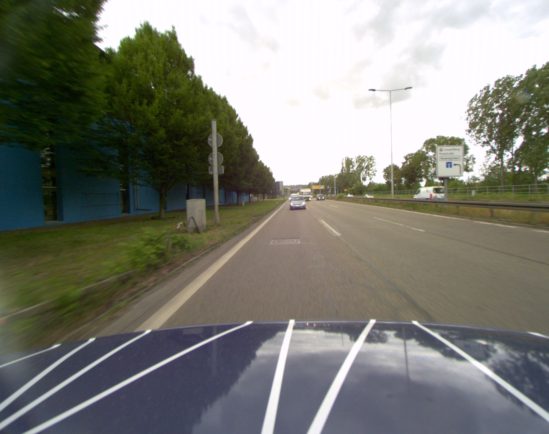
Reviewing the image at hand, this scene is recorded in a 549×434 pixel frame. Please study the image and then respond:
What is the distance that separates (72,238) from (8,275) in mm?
6346

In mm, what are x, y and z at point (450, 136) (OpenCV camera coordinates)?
(39066, -17706, 48720)

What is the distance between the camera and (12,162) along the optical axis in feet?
46.1

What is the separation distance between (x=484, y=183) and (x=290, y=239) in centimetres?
4899

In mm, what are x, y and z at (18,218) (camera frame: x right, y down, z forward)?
(-14057, -4, 14482)

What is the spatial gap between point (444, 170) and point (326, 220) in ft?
26.4

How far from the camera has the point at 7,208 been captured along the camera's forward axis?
13946mm

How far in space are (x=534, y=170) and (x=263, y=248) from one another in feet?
130

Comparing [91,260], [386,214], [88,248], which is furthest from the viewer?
[386,214]

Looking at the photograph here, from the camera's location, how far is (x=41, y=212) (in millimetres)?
15662

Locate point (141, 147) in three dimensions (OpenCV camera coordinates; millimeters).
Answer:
(-8269, -4445, 15525)

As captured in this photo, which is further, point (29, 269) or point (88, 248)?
point (88, 248)

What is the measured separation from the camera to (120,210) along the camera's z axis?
72.7 ft

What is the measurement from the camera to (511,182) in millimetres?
32990

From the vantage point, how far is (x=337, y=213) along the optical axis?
65.0 feet

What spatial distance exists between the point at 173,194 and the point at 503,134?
46505mm

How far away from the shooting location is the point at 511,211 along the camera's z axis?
932cm

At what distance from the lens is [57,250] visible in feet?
28.4

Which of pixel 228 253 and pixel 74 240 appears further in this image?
pixel 74 240

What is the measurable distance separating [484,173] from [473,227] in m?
42.8

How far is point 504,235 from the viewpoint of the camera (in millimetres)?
7969

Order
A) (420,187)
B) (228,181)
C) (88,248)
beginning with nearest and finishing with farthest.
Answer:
(88,248) → (228,181) → (420,187)

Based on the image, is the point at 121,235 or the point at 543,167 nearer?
the point at 121,235
